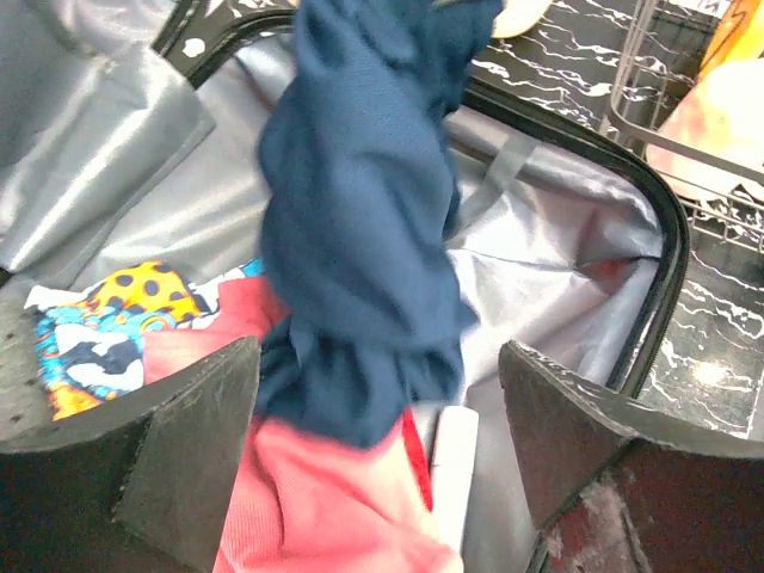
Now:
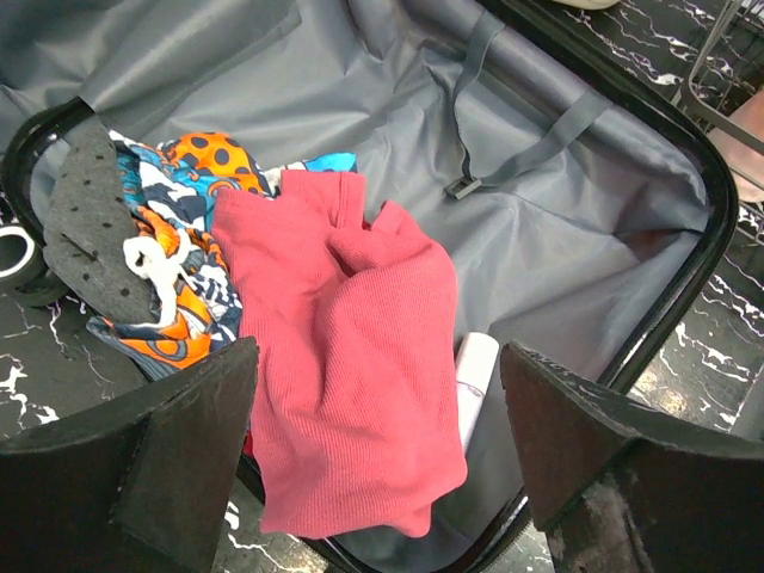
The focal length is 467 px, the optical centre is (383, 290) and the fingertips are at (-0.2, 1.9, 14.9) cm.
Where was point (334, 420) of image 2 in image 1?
[299, 552]
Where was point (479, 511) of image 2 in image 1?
out of view
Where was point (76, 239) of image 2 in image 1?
out of view
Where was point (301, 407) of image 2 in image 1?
[261, 553]
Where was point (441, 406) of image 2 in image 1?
[421, 502]
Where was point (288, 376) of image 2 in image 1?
[241, 526]
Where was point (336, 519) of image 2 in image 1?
out of view
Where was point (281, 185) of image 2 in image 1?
[219, 299]
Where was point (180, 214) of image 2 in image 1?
[109, 367]
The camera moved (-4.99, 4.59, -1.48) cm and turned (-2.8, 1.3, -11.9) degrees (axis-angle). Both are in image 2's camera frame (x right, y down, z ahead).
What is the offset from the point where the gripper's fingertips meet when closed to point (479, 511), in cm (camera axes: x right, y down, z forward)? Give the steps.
In image 1: out of view, so can't triangulate
Depth ≈ 28.9 cm
Right of the camera = (x − centre x) × depth ÷ focal length = (479 − 383) × 28.9 ÷ 467 = 5.9 cm
Down from the camera = (y − centre y) × depth ÷ focal length = (511 − 290) × 28.9 ÷ 467 = 13.7 cm
Offset = (right, down, depth) − fingertips = (5.9, 13.7, 28.9) − (-0.2, 1.9, 14.9) = (6.1, 11.8, 14.0) cm
If I closed now, would that point be between the fingertips? no
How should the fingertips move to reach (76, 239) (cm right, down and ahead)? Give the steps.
In image 1: out of view, so can't triangulate
Depth ≈ 23.0 cm
Right of the camera ≈ -15.3 cm
Down from the camera ≈ -2.6 cm
Offset = (right, down, depth) − fingertips = (-15.3, -2.6, 23.0) − (-0.2, 1.9, 14.9) = (-15.1, -4.5, 8.1) cm
If I closed now, would that point be between the fingertips? no
